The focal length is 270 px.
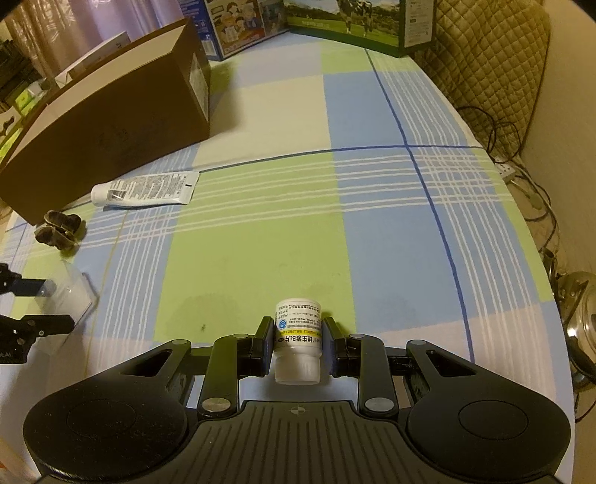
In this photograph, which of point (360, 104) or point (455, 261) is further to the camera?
point (360, 104)

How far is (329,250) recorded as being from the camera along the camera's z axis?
20.0cm

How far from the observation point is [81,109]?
7.66 inches

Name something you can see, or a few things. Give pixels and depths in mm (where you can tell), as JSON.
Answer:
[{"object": "metal pot", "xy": [585, 309]}, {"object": "white tube", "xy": [145, 190], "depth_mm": 259}, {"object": "dark bundled hair tie", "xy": [60, 227]}, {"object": "brown cardboard box", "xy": [111, 111], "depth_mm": 214}, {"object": "power strip", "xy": [506, 171], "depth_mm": 559}, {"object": "small white pill bottle", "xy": [298, 331], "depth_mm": 128}]

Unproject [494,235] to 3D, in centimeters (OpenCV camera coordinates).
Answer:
(15.8, -1.8, 18.3)

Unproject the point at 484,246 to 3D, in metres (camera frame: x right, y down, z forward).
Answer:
(0.144, -0.009, 0.181)

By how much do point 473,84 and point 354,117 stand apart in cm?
49.6

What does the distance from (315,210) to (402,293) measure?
94mm

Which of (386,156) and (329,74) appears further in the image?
(329,74)

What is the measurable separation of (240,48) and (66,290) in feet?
1.665

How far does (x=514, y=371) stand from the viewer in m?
0.132

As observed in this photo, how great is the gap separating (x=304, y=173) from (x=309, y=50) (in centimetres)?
31.9

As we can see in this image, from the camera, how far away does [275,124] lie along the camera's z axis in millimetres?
284

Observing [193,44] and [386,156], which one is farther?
[193,44]

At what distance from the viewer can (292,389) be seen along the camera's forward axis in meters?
0.151

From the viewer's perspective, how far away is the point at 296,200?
22.7 centimetres

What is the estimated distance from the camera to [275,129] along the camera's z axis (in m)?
0.279

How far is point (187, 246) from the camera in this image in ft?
0.731
